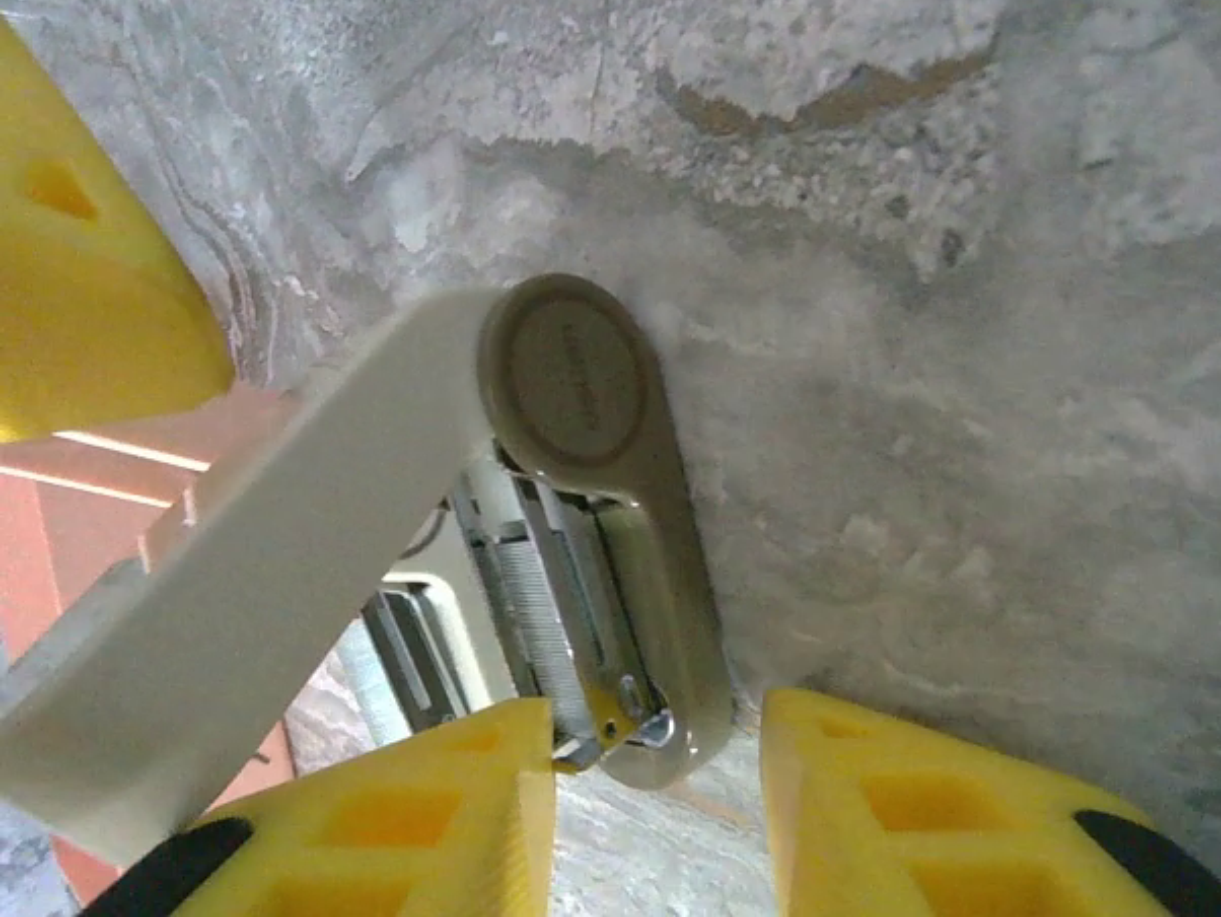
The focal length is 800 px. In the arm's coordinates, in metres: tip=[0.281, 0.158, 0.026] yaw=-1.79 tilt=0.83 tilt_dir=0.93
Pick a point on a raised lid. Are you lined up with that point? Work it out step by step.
Raised lid: at (305, 514)
Where the gripper would land if lowered vertically: (660, 731)
Gap right in the image ≈ -0.012 m
Gap up in the image ≈ 0.030 m
Image right, in the arm's axes = (cos(yaw), sin(yaw)) = (cos(-1.79), sin(-1.79)) = (-0.217, -0.976)
Image up, in the arm's axes = (-sin(yaw), cos(yaw)) = (0.976, -0.217)
Move = gap right × image right + gap up × image up = -0.012 × (-0.217, -0.976) + 0.030 × (0.976, -0.217) = (0.032, 0.005) m
Goal = tip + move = (0.281, 0.158) + (0.032, 0.005) = (0.313, 0.163) m
Distance to move = √(0.032² + 0.005²) = 0.032 m
Lined up (within 0.02 m)? 0.032 ≥ 0.02, so no
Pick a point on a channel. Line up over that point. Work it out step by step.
Channel: at (544, 593)
Where the gripper would land if lowered vertically: (660, 731)
Gap right in the image ≈ -0.009 m
Gap up in the image ≈ 0.017 m
Image right, in the arm's axes = (cos(yaw), sin(yaw)) = (cos(-1.79), sin(-1.79)) = (-0.217, -0.976)
Image up, in the arm's axes = (-sin(yaw), cos(yaw)) = (0.976, -0.217)
Move = gap right × image right + gap up × image up = -0.009 × (-0.217, -0.976) + 0.017 × (0.976, -0.217) = (0.019, 0.005) m
Goal = tip + move = (0.281, 0.158) + (0.019, 0.005) = (0.300, 0.163) m
Distance to move = √(0.019² + 0.005²) = 0.01965 m
Lined up already (within 0.02 m)? 0.01965 < 0.02, so yes
